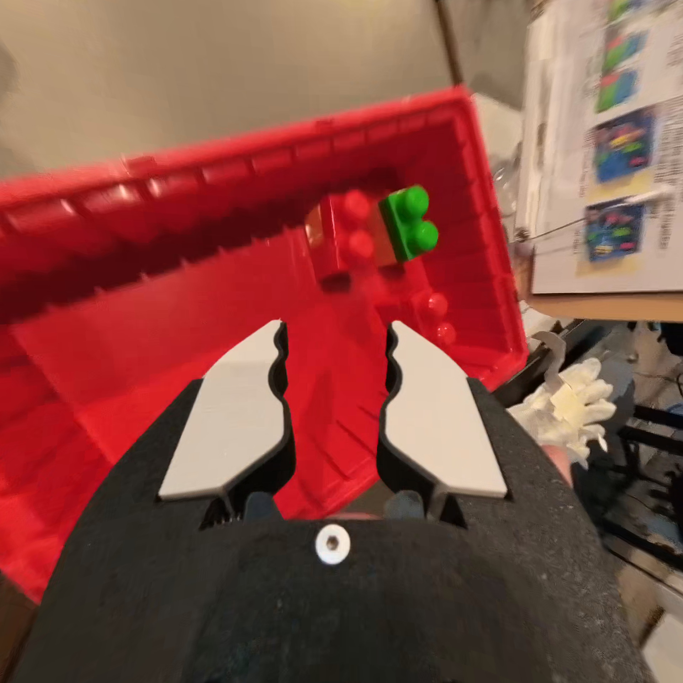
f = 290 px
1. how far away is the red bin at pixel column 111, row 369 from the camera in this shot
9.4 inches.
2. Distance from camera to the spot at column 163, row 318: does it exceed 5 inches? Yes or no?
Yes.
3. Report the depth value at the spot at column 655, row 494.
86.8 inches.
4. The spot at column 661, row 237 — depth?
8.5 inches.
